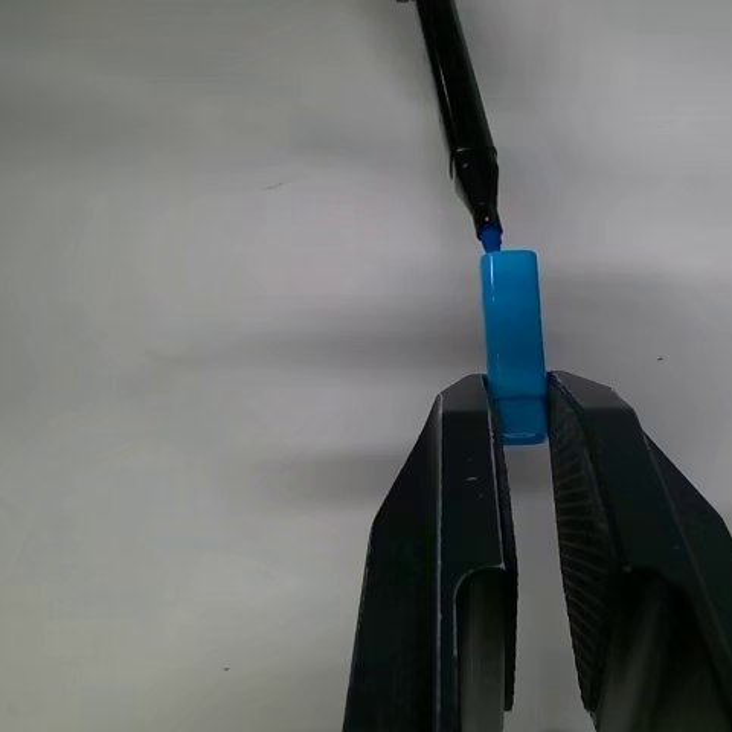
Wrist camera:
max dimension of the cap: 33 mm.
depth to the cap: 100 mm.
